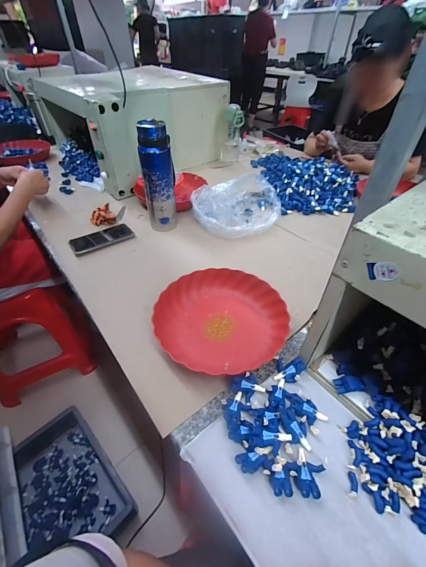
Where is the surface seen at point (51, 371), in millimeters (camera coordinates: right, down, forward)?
(-716, 391, 1165)

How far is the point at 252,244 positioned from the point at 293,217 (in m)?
0.210

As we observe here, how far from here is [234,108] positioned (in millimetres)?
1031

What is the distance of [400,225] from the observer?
0.896ft

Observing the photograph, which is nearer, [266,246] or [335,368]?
[335,368]

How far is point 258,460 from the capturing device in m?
0.347

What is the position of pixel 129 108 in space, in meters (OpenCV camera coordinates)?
(-0.261, -0.549, 0.823)

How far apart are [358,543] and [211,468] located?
0.185 meters

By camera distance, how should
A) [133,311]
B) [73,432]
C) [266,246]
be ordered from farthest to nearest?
[73,432] → [266,246] → [133,311]

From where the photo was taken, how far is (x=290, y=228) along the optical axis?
77.9 centimetres

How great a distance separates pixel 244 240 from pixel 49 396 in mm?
1127

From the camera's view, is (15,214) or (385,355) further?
(15,214)

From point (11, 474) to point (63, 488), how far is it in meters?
0.173

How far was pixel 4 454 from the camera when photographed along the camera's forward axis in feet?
2.726

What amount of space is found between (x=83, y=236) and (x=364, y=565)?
819 mm

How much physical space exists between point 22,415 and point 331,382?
4.313ft

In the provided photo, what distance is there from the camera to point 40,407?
117.2 centimetres

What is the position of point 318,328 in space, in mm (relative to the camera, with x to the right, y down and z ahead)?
(154, 65, 385)

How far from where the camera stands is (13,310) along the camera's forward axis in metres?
0.957

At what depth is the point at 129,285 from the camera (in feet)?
2.046

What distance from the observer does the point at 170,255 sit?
706mm

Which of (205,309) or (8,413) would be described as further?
(8,413)

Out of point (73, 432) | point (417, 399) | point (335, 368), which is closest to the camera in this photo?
point (417, 399)
